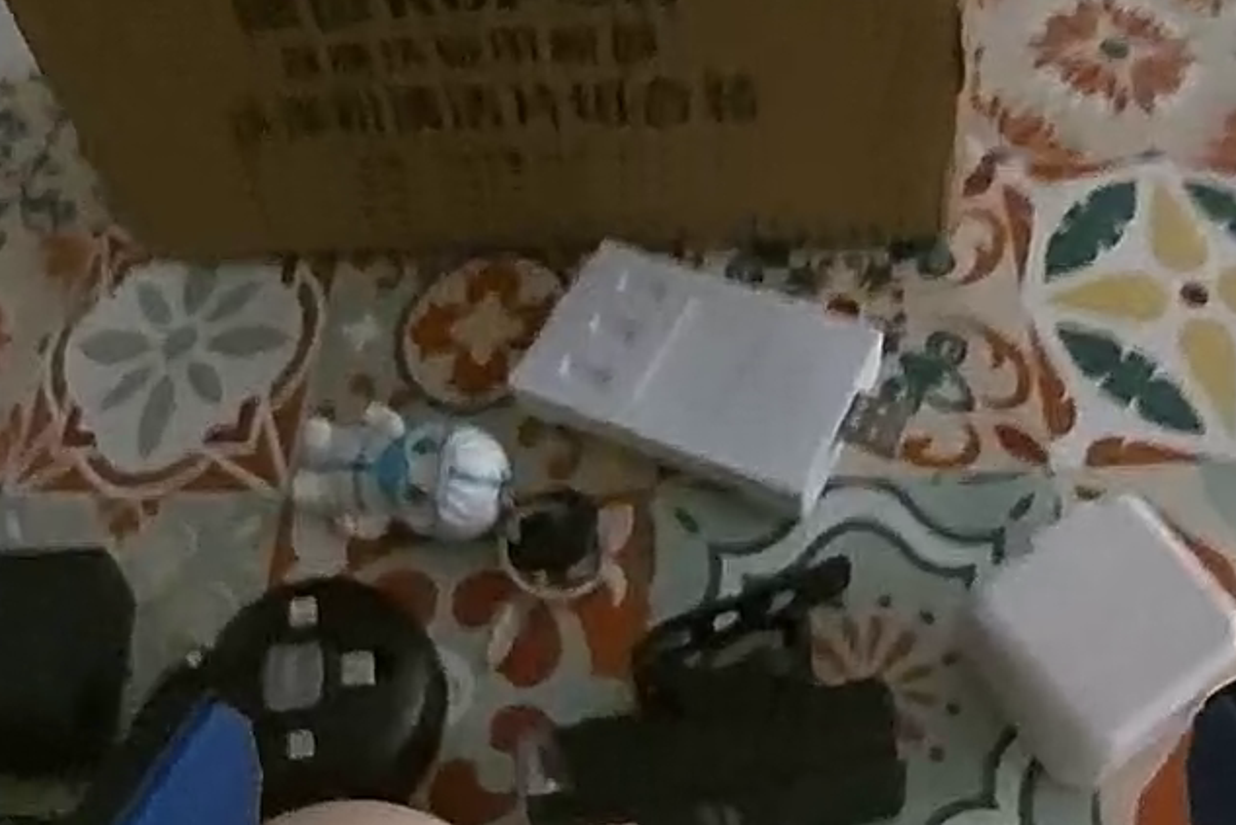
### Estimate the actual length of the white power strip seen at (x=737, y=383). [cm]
7 centimeters

